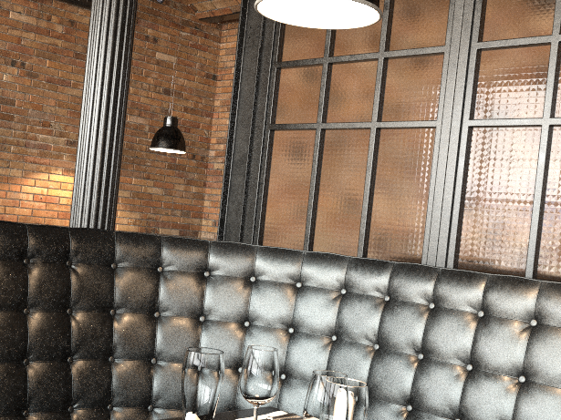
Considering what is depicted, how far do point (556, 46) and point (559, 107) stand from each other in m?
0.22

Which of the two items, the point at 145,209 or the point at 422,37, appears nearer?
the point at 422,37

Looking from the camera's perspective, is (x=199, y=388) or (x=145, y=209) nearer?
(x=199, y=388)

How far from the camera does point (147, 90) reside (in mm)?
8603

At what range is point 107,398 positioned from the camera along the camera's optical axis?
2.90 meters

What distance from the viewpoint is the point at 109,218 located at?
3.53m

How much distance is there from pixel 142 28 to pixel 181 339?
239 inches

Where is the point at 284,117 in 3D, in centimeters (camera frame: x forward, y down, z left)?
(392, -45, -2)

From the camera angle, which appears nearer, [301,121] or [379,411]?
[379,411]

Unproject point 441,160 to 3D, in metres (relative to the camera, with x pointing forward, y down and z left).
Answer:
(3.27, -0.19, -0.64)

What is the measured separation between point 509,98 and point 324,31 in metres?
1.02

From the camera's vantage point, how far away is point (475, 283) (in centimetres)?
265

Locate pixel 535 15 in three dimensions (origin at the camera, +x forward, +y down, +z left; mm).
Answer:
(3089, -717, -938)

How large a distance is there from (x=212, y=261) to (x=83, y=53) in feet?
17.9

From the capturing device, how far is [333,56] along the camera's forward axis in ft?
12.3

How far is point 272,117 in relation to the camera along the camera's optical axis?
13.0ft

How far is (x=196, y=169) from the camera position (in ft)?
30.0

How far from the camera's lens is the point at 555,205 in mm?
2967

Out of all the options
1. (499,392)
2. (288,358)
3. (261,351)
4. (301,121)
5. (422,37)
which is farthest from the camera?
(301,121)

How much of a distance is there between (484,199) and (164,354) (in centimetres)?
136

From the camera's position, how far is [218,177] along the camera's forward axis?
9.14 metres

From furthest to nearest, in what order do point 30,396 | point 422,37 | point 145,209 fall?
point 145,209, point 422,37, point 30,396

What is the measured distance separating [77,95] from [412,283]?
19.3ft
